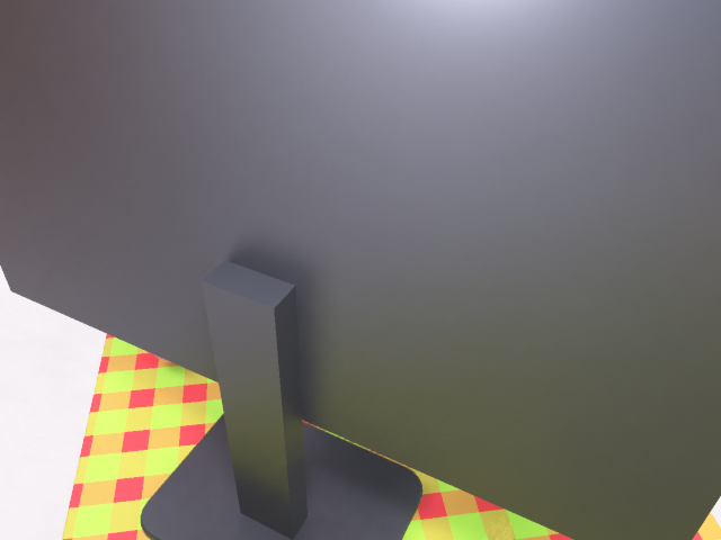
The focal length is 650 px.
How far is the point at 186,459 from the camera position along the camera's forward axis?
2.052 ft

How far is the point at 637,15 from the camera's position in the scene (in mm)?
241

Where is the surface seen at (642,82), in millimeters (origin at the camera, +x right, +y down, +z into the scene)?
(110, -73, 253)

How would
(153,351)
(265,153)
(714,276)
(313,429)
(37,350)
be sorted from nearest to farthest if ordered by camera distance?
(714,276)
(265,153)
(153,351)
(313,429)
(37,350)

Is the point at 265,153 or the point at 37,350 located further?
the point at 37,350

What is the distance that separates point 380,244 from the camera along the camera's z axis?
1.190 feet

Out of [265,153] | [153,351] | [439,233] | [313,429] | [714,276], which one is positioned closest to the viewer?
[714,276]

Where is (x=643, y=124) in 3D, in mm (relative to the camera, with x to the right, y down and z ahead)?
(114, -59, 261)

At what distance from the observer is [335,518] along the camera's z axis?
22.87 inches

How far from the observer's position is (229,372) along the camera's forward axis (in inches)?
18.13

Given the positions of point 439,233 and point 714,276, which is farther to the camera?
point 439,233

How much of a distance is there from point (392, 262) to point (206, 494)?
0.351 m

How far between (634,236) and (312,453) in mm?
430

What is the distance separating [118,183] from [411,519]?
383mm

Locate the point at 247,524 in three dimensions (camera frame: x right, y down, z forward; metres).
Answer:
(-0.100, 0.226, 0.574)

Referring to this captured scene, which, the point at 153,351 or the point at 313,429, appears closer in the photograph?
the point at 153,351

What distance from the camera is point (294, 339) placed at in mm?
437

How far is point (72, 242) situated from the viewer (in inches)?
20.12

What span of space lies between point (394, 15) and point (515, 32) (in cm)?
5.4

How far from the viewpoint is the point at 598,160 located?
0.278 m

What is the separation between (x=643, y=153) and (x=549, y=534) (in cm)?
43.0

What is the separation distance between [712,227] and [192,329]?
1.198 feet

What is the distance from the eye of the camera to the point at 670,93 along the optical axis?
0.250 meters
